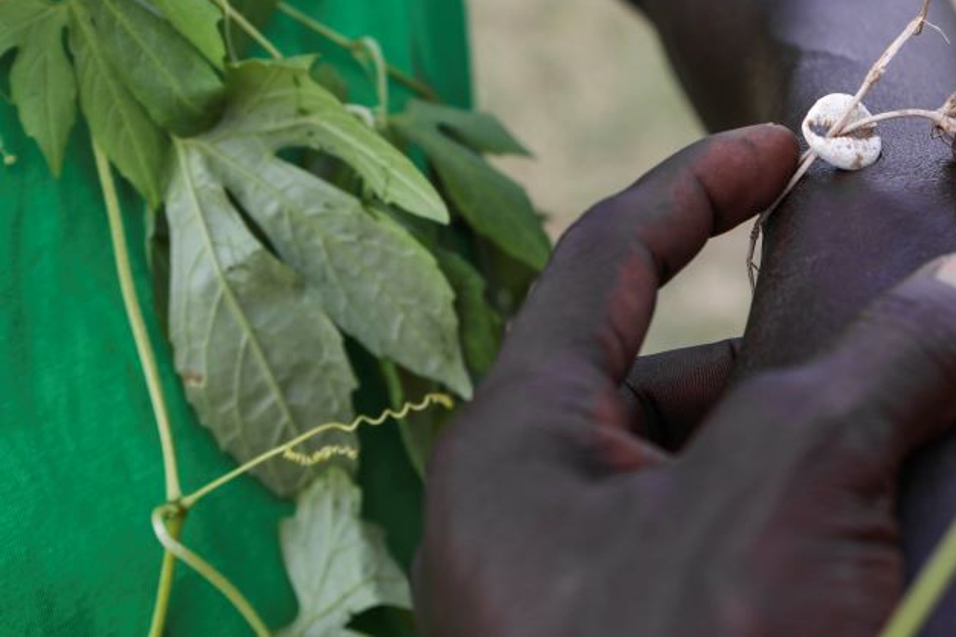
The green leaf located at (248, 332) lies at roughly 47.0 cm from the camera.
